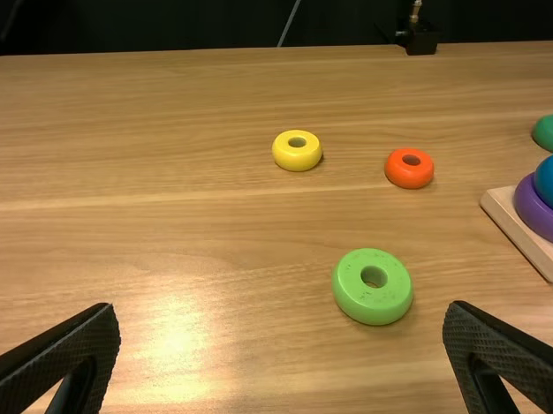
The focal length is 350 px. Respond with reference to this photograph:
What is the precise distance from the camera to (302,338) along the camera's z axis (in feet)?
0.707

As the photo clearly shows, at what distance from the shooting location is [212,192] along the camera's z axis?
0.312m

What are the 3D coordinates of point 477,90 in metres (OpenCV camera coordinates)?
(0.269, -0.156, 0.455)

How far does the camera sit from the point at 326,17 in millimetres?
554

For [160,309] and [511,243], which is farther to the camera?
[511,243]

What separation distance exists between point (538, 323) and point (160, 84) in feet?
1.569

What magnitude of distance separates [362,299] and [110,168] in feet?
0.877

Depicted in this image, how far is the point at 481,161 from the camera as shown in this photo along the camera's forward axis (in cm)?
34.5

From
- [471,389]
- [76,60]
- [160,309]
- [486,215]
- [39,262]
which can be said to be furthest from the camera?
[76,60]

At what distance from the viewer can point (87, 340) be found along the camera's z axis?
70 millimetres

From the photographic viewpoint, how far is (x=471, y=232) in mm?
278

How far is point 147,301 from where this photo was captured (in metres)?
0.234

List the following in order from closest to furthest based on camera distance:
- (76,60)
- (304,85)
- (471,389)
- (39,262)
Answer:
(471,389)
(39,262)
(304,85)
(76,60)

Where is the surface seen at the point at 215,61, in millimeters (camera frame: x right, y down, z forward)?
(-92, -223, 524)

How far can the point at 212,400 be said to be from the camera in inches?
7.50

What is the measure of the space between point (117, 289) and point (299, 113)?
0.914 feet

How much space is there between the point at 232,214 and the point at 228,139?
11.4 cm

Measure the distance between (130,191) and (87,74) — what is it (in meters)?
0.289

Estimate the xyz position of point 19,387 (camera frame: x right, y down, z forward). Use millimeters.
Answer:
(-43, 30, 57)

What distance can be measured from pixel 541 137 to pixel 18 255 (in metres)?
0.498

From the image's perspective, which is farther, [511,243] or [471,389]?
[511,243]

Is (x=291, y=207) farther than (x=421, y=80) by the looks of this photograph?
No

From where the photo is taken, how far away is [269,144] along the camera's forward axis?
366 mm
